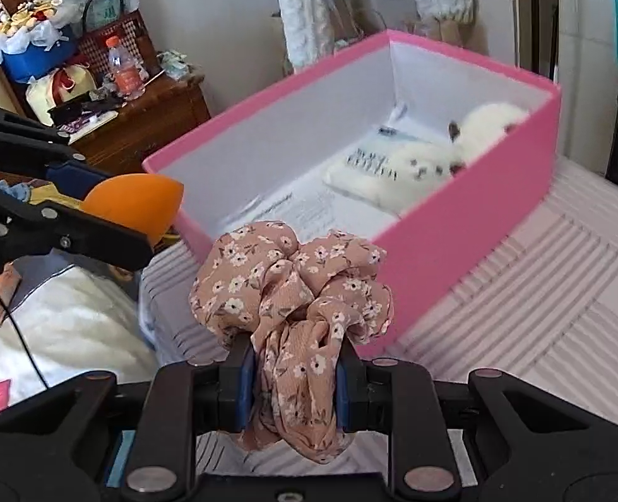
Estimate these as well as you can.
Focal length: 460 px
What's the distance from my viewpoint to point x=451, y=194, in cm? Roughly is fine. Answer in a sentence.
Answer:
From where the picture was taken, point x=451, y=194 is about 28 cm away.
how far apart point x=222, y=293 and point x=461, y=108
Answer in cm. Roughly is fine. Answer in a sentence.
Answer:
The direct distance between point x=222, y=293 and point x=461, y=108 works out to 37 cm.
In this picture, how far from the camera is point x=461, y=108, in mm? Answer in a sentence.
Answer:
From the lens, point x=461, y=108 is about 424 mm away.
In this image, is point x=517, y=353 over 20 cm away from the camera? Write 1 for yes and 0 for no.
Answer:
1
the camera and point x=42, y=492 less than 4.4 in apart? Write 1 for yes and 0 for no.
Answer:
1
